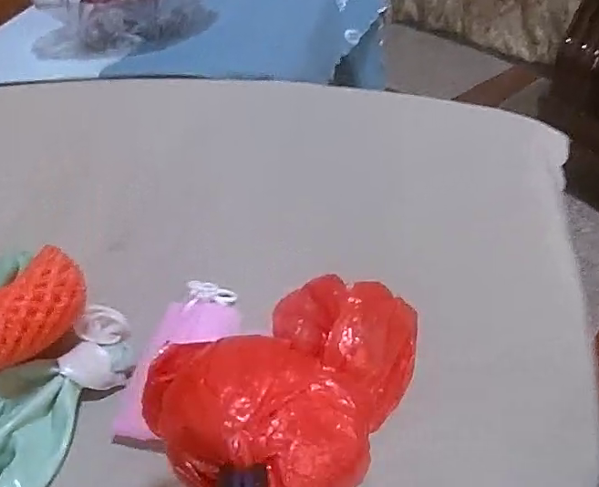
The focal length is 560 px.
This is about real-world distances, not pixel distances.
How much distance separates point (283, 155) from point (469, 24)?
202.0 centimetres

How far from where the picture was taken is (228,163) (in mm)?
464

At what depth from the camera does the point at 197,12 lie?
0.73 metres

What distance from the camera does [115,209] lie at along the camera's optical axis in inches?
16.59

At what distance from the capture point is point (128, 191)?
44.0cm

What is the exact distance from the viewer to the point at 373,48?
1.12 metres

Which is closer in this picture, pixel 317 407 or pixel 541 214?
pixel 317 407

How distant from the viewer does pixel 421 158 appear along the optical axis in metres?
0.47

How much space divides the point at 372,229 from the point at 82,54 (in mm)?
511

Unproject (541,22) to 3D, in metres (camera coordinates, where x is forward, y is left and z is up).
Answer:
(1.951, -0.955, 0.897)

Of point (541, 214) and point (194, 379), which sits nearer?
point (194, 379)

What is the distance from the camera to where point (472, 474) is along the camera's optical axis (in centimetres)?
25.6

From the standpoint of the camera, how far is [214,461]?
122 millimetres

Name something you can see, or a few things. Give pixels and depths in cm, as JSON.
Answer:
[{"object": "grey table", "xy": [331, 172], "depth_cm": 45.4}, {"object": "crumpled red plastic bag", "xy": [285, 391], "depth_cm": 13.3}]

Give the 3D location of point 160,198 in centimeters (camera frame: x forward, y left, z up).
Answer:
(43.0, 10.8, 3.7)

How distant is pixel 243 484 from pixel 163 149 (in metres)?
0.41

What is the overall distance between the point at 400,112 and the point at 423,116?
0.073 feet

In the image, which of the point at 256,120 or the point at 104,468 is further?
the point at 256,120
